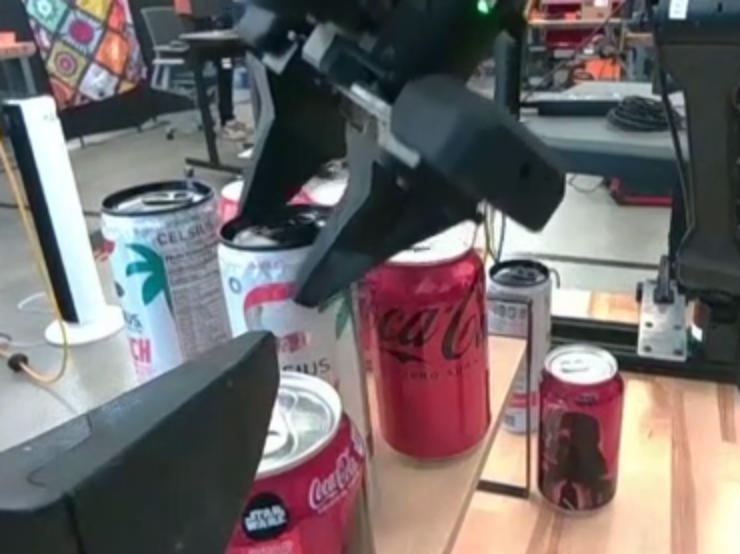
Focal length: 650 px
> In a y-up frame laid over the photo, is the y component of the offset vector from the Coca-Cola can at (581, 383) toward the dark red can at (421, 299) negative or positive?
positive
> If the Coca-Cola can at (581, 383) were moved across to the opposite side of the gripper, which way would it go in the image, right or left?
left
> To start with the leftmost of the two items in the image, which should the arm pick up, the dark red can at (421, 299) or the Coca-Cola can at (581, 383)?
the dark red can
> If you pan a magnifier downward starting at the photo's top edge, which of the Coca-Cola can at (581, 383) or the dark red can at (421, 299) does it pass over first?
the dark red can
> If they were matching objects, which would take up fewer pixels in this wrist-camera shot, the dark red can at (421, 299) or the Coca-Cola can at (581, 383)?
the Coca-Cola can
